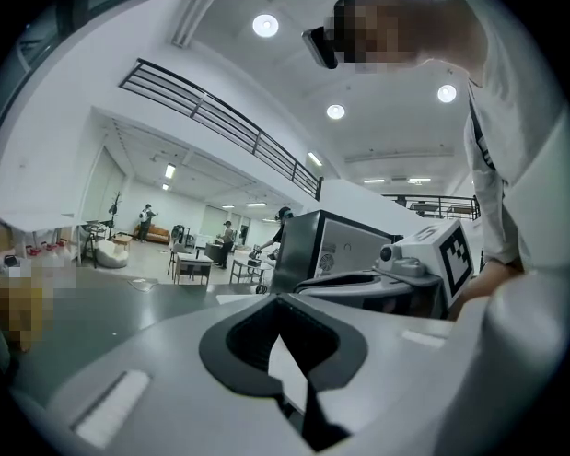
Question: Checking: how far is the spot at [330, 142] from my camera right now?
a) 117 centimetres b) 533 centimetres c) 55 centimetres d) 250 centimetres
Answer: b

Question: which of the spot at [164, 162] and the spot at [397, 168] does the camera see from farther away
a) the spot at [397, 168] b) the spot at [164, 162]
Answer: a

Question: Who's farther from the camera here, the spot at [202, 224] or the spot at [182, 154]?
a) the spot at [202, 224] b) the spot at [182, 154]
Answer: a

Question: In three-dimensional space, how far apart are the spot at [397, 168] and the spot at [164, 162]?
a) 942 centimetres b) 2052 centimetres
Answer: a

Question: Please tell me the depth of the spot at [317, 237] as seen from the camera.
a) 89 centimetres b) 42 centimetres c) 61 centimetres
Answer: b

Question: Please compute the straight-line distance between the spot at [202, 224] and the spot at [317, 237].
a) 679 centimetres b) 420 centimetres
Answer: a

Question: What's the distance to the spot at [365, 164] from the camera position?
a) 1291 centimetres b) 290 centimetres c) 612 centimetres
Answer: c

